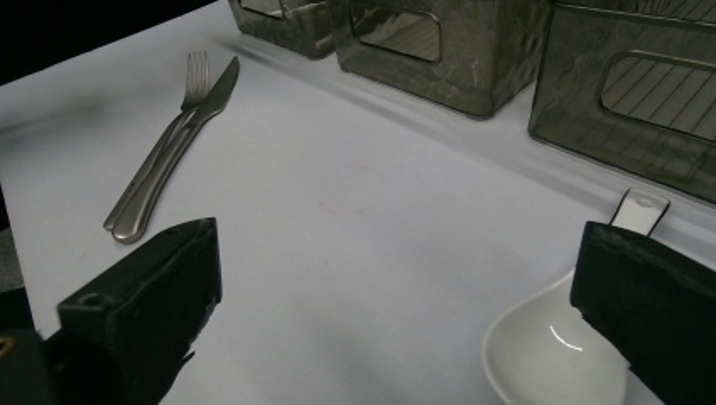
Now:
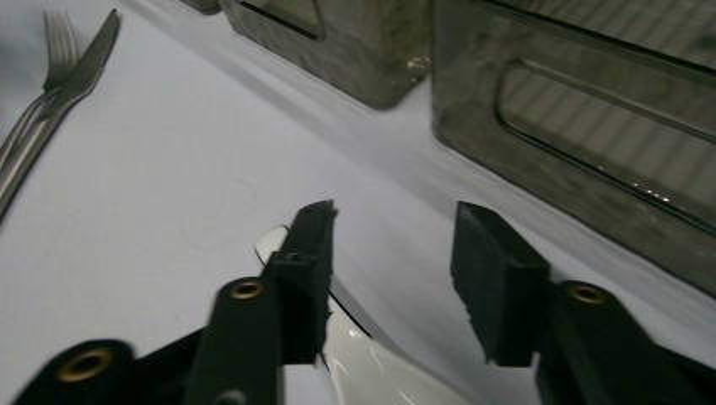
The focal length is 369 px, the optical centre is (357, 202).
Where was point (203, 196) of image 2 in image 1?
[335, 179]
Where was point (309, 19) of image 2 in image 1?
[426, 49]
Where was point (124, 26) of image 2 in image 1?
[242, 68]
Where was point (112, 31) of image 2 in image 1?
[235, 71]
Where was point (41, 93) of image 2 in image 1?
[180, 113]
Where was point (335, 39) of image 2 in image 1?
[449, 61]
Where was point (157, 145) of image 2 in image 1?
[287, 145]
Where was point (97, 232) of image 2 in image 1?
[243, 205]
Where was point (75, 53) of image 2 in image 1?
[207, 85]
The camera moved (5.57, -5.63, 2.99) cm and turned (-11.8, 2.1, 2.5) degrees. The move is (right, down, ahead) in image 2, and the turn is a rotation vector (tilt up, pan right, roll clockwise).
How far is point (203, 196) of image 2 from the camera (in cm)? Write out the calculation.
Same point in image 1: (335, 179)
Lens distortion: small
With the camera's turn undone = (335, 179) rotated by (11.8, -2.1, -2.5) degrees = (318, 102)
Parallax in x = 318 - 203 = 115 px
Pixels from centre = 318 - 357 = -39 px
Depth = (focal length · move right - pixels from centre · move ahead) / parallax = (369 · 5.57 - (-39) · 2.99) / 115 = (2055.33 - (-116.61)) / 115 = 2171.94 / 115 = 18.9 cm
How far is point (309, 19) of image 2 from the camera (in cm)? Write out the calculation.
Same point in image 1: (426, 49)
Lens distortion: small
With the camera's turn undone = (426, 49) rotated by (11.8, -2.1, -2.5) degrees = (410, -52)
Parallax in x = 410 - 309 = 101 px
Pixels from centre = 410 - 357 = 53 px
Depth = (focal length · move right - pixels from centre · move ahead) / parallax = (369 · 5.57 - 53 · 2.99) / 101 = (2055.33 - 158.47) / 101 = 1896.86 / 101 = 18.8 cm
